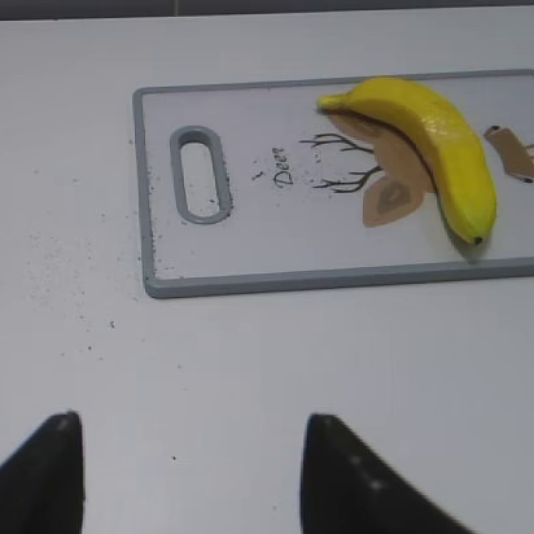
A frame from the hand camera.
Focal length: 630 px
In the unaltered camera image, is the banana to the left or right of the gripper?

Right.

If the banana were reflected across the gripper in the camera view, which side of the gripper would it end up on, right or left?

Left.

